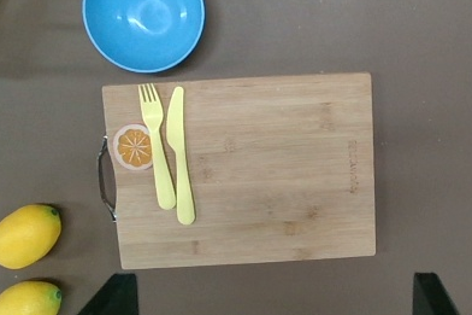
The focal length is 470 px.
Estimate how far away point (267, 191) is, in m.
0.59
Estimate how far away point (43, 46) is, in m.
0.57
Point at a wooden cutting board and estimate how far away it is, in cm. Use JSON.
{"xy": [279, 146], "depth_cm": 58.0}
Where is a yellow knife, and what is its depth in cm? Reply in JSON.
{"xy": [175, 120], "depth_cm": 57.0}
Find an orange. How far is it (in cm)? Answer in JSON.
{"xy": [131, 146], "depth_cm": 57.2}
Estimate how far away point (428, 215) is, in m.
0.61
